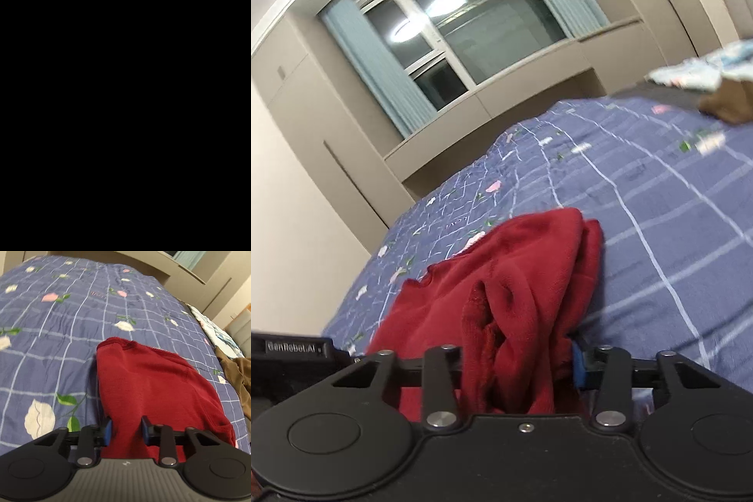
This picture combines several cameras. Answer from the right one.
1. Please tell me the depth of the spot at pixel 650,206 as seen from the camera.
0.236 meters.
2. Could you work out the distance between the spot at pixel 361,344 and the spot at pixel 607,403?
0.441 meters.
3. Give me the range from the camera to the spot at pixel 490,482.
0.037 meters.
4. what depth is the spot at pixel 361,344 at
0.405 meters.
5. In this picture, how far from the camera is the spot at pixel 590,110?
0.711 meters.
